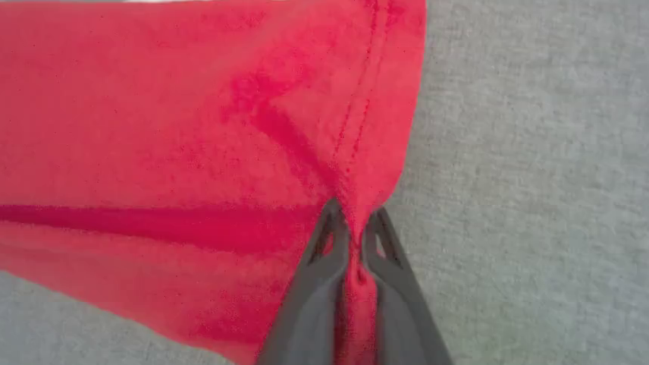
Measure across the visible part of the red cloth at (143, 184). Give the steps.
True span ≈ 13.7 cm
Opposite edges: (131, 3), (153, 328)
Apparent span = √((153 - 131)² + (328 - 3)²) = 326 px
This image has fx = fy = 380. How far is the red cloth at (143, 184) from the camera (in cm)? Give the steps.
Distance = focal length · true span / apparent span = 380 · 13.7 / 326 = 16.0 cm
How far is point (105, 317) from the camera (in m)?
0.151
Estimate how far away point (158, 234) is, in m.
0.144
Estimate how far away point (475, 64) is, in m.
0.135
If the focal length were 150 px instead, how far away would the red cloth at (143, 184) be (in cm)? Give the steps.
Distance = focal length · true span / apparent span = 150 · 13.7 / 326 = 6.3 cm
